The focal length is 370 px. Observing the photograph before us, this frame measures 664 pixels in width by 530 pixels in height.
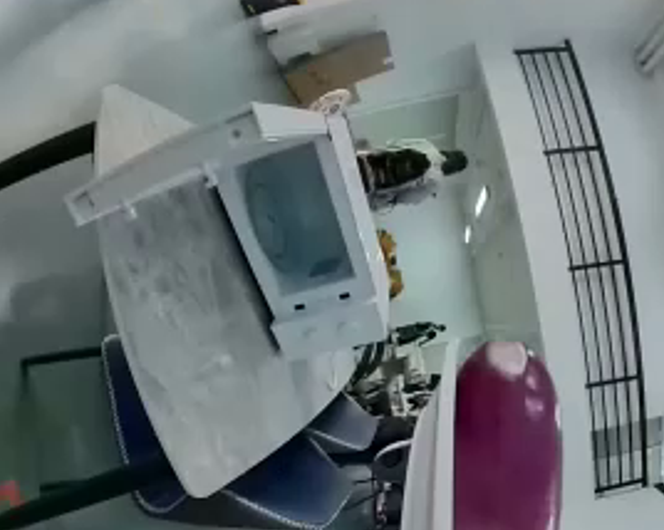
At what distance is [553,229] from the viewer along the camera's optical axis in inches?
161.39

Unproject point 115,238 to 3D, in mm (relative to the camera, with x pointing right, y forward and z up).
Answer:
(-272, 478, 45)

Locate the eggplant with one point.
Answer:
[509,461]

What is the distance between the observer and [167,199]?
0.612m

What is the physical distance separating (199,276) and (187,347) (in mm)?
136

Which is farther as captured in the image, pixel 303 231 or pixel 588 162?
pixel 588 162

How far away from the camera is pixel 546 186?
13.830 feet

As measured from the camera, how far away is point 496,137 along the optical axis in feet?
15.222

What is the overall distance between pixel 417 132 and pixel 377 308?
5.664 m

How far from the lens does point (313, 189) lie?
775 mm

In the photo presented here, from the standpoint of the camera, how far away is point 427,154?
8.337ft

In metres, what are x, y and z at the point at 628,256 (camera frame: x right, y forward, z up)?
(3.497, 3.771, 0.351)

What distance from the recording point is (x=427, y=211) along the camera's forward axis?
22.276 ft

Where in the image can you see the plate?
[422,471]

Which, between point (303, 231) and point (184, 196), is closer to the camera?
point (184, 196)

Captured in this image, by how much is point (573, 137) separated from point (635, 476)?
14.822ft

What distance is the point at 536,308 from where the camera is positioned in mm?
4024

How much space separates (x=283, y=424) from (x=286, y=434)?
0.073 feet

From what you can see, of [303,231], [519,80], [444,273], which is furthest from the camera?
[444,273]
